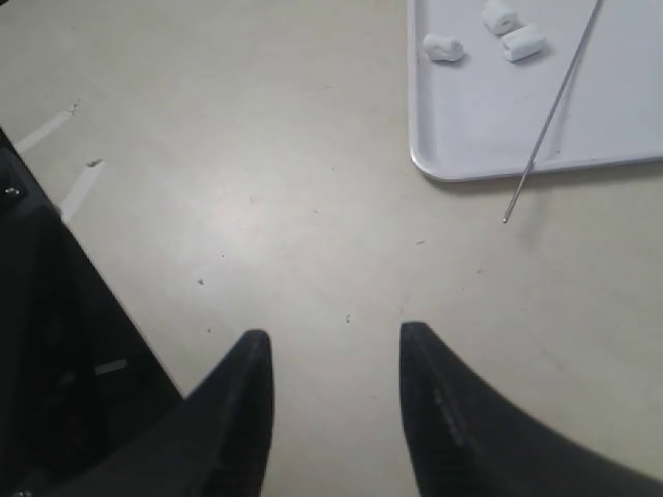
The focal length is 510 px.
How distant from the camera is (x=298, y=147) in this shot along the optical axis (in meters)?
0.392

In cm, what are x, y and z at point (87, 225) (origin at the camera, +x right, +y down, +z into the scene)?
(-19.2, -0.2, 40.8)

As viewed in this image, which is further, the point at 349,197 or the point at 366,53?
the point at 366,53

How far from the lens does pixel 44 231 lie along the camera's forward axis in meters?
0.410

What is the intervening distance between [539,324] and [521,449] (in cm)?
21.7

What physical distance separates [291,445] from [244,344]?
18.1 centimetres

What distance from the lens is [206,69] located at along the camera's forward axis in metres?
0.489

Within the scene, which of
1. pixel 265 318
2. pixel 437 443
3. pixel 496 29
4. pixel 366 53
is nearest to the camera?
pixel 437 443

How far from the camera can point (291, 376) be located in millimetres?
288

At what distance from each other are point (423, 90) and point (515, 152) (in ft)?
0.301

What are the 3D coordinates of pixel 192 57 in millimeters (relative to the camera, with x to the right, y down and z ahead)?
(-136, -169, 508)

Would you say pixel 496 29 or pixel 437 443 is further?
pixel 496 29

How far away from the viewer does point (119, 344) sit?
1.141 ft

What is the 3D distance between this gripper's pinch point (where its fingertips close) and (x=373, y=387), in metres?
0.161

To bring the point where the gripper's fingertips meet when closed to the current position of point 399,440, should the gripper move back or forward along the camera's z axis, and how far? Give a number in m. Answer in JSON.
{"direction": "forward", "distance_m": 0.133}

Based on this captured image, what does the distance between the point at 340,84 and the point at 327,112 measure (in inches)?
1.28

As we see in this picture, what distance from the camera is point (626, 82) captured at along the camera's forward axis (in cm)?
33.8

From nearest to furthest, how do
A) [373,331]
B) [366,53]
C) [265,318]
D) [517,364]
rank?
[517,364] < [373,331] < [265,318] < [366,53]

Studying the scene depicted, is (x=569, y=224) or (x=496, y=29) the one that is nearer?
(x=569, y=224)

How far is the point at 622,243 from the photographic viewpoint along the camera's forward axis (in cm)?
27.9

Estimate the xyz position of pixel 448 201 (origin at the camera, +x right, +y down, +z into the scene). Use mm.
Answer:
(75, -17, 326)

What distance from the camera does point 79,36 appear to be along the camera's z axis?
23.75 inches

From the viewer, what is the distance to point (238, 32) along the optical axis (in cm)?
51.1

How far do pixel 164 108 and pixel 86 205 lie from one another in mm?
115

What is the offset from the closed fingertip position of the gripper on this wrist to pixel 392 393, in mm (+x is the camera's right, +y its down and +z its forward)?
(31, 53, 147)

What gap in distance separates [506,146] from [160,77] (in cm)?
34.1

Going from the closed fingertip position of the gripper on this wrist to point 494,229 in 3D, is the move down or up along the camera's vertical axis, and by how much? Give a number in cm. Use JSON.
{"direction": "up", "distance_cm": 3.3}
